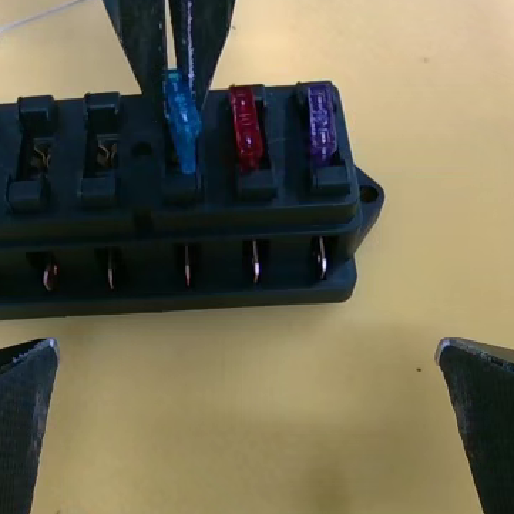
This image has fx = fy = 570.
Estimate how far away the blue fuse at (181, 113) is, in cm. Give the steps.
Actual size ~ 1.8 cm
Edges: (170, 71), (196, 165)
Size in the image = sqrt((196 - 170)**2 + (165 - 71)**2) = 98 px
Depth = focal length * actual size / size in the image = 570 * 1.8 / 98 = 10.5 cm
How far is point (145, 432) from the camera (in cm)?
11.7
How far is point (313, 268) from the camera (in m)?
0.121
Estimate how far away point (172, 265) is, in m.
0.121
